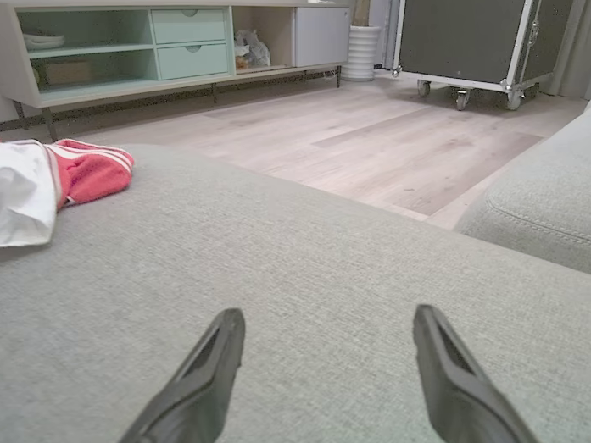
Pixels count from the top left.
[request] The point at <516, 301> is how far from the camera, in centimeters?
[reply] 22.3 centimeters
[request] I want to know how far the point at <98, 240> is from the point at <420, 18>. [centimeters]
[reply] 261.7 centimeters
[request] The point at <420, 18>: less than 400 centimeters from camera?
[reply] Yes
